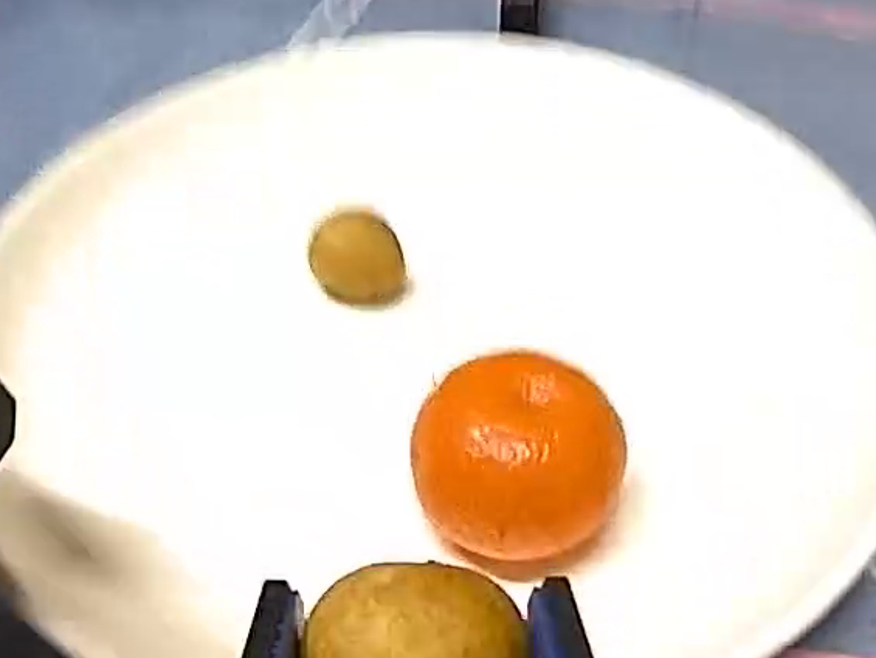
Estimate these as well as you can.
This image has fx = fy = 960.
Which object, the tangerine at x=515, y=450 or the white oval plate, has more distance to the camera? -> The white oval plate.
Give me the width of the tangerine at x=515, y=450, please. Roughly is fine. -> About 2 inches.
